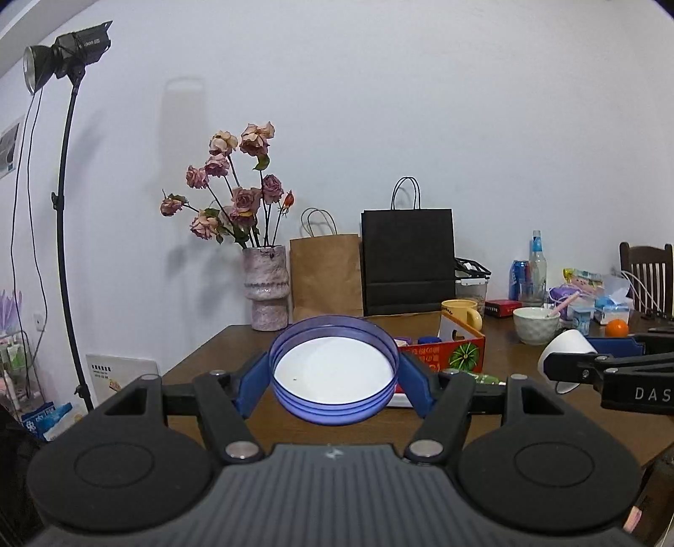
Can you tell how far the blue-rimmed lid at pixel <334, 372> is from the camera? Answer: Its depth is about 14.8 centimetres.
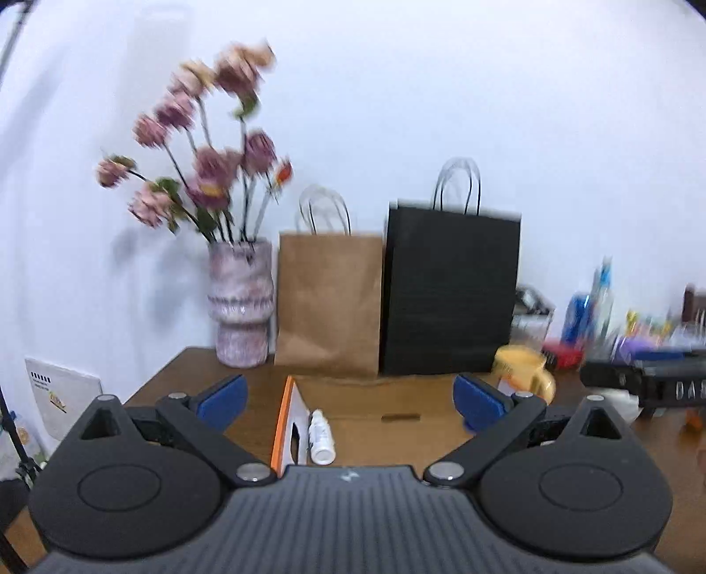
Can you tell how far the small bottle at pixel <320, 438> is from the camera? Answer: Its depth is about 37.5 centimetres.
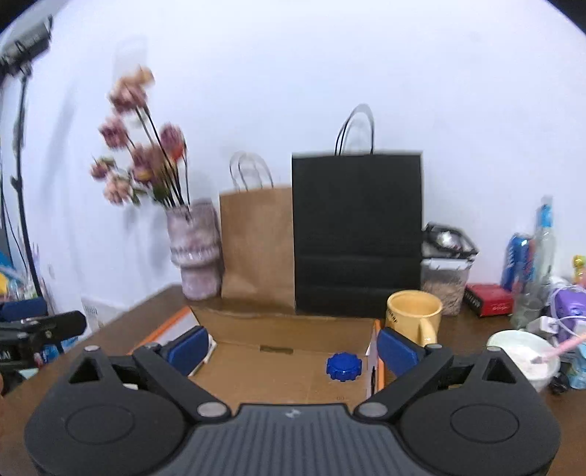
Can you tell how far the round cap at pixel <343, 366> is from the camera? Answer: Its depth is about 36.3 centimetres.
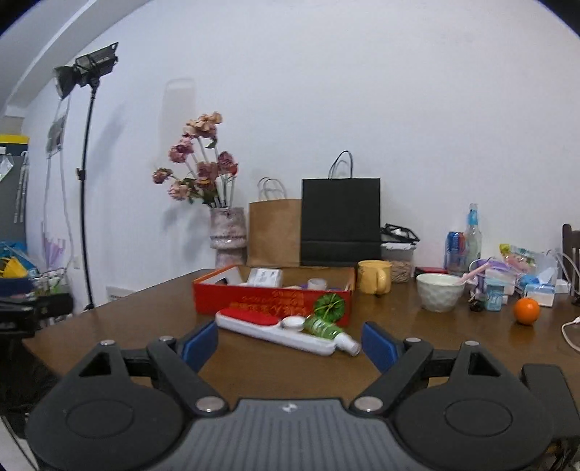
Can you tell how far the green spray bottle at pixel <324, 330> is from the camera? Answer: Its depth is about 42.1 centimetres.
